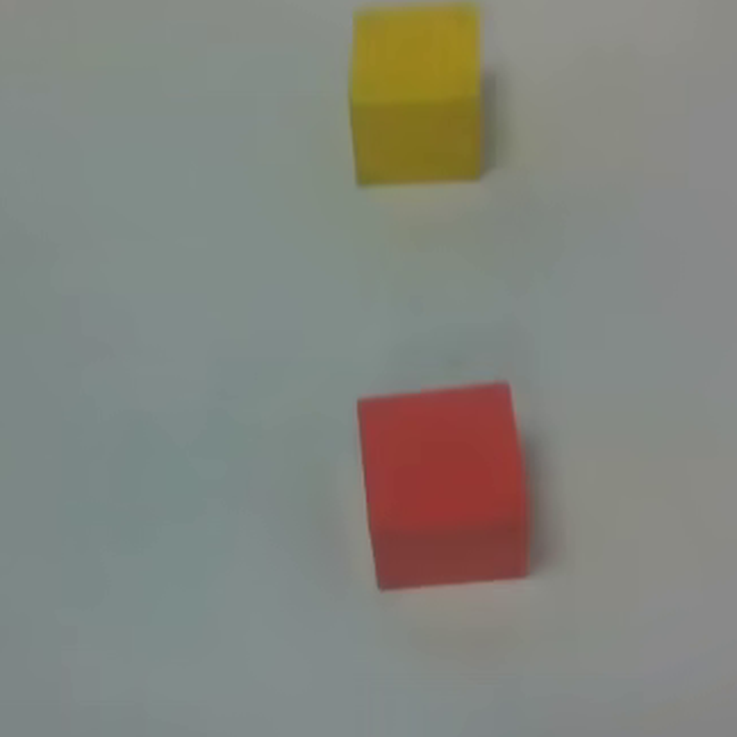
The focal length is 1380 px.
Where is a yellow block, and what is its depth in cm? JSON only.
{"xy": [419, 94], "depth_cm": 42.2}
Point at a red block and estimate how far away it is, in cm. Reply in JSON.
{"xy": [442, 483], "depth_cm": 35.2}
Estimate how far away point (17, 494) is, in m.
0.414
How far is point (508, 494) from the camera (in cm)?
34.8
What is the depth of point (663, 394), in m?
0.403
